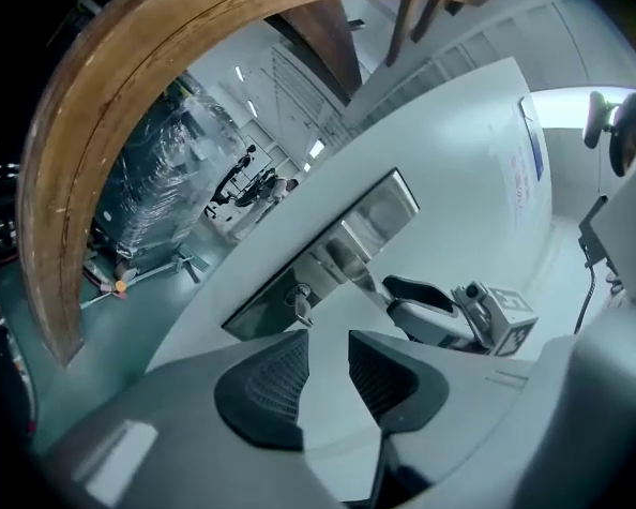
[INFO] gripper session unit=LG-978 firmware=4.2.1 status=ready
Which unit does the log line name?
LG-978
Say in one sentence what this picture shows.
It shows a fisheye view of a gripper's dark jaws in front of a pale panel with a shiny metal plate, in an indoor workspace.
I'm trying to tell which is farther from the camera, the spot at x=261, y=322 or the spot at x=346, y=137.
The spot at x=346, y=137.
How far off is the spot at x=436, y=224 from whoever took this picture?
21.6 cm.
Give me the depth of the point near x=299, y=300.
18.9 cm.
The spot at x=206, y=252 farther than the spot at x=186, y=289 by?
42.3 cm.
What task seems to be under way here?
The gripper seems to be approaching the metal fitting on a pale panel, perhaps to operate it.
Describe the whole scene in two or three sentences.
A wide-angle view looks past two dark, ridged gripper jaws toward a pale panel with a shiny metal plate and a lever-like fitting on it. A curved wooden piece arches across the upper left, and beyond it is a workspace with a green floor and a large object wrapped in clear plastic. A white block with black markings sits to the right of the jaws.
